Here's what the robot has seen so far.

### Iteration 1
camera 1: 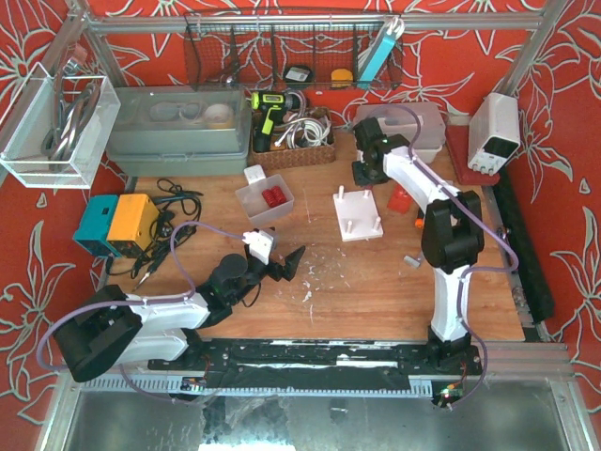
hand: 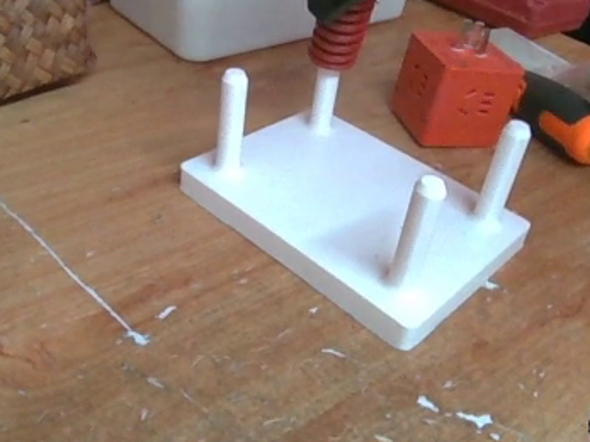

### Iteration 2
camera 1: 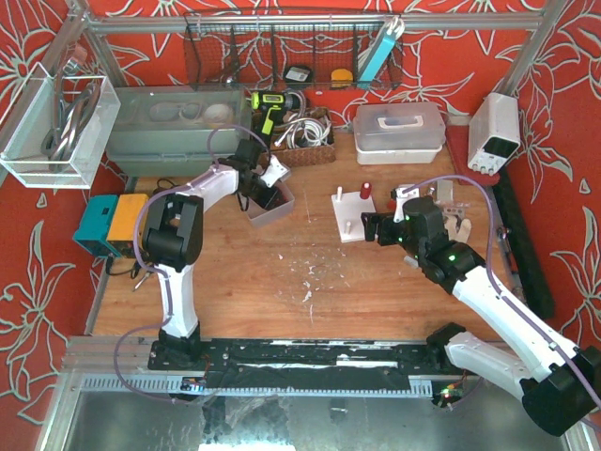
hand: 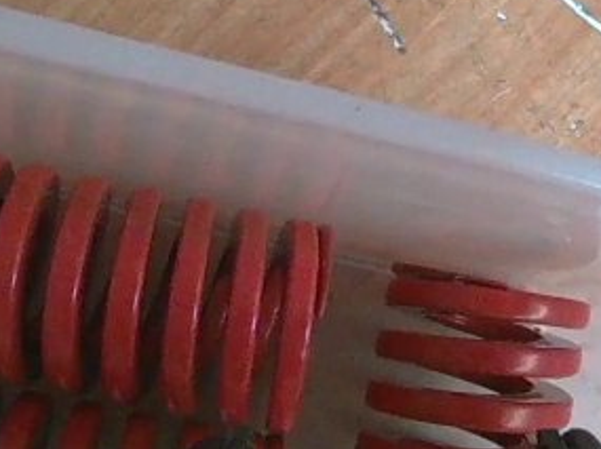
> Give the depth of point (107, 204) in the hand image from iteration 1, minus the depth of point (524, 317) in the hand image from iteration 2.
9.7 in
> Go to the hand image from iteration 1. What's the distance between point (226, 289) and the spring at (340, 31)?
6.1 in
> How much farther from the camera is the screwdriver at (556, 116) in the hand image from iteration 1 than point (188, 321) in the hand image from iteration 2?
13.7 in
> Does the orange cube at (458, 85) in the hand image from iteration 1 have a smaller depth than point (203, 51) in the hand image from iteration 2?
no
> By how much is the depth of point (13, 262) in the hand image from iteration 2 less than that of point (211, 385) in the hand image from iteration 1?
6.9 in
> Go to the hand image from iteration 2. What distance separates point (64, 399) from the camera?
4.4 in
